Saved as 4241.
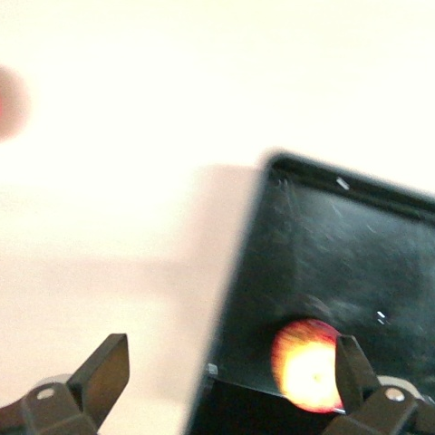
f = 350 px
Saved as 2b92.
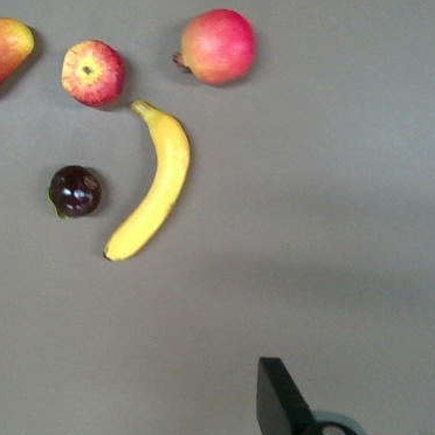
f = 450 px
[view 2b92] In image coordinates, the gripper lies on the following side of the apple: right.
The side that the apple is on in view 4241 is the right.
